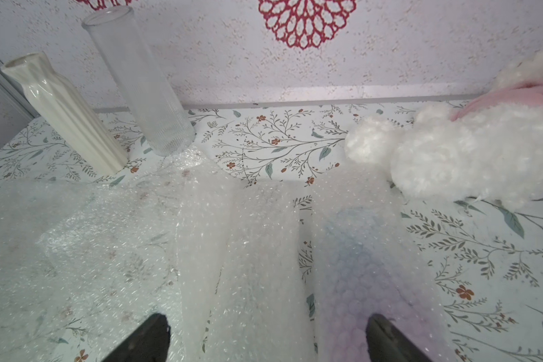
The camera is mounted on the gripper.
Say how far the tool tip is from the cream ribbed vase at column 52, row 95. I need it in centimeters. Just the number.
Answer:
41.8
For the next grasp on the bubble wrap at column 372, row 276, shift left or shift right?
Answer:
right
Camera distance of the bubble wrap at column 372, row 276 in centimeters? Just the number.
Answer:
17.9
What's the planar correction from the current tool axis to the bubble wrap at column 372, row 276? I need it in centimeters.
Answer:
right by 8.0 / down by 4.3
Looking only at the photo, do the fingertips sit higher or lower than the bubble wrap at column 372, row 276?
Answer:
lower
